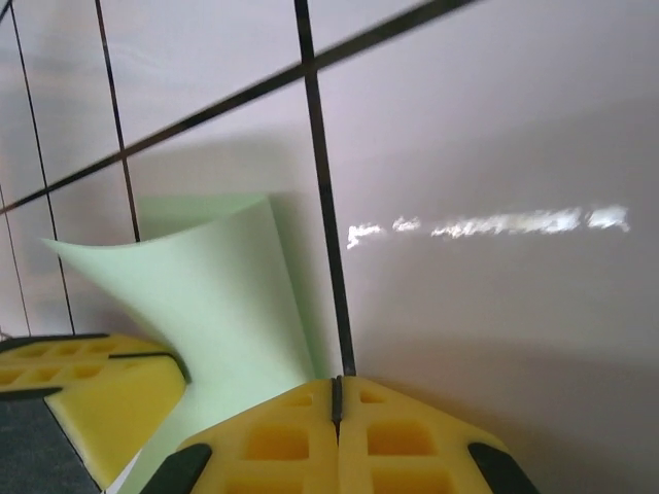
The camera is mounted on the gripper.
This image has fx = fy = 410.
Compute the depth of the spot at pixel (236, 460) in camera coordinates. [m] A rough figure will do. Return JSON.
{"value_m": 0.06}

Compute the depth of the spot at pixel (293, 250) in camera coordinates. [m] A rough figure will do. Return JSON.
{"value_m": 0.10}

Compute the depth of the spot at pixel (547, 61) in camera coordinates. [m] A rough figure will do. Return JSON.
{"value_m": 0.06}

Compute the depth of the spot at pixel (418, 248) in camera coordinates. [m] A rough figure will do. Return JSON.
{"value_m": 0.08}

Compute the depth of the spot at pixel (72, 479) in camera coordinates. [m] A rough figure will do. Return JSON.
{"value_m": 0.12}

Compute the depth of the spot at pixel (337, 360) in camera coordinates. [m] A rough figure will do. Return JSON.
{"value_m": 0.10}

